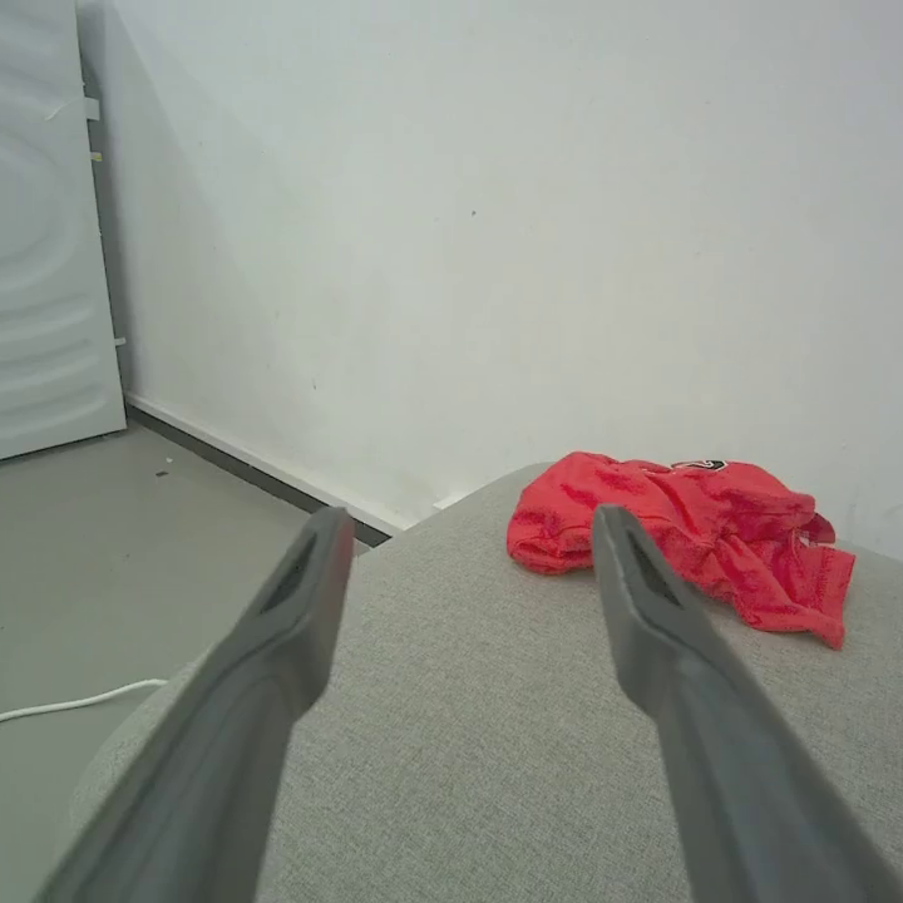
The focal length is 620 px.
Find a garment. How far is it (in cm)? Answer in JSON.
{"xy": [740, 531], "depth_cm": 40.3}
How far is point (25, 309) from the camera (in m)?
1.13
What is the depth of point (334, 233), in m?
0.92
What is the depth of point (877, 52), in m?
0.51
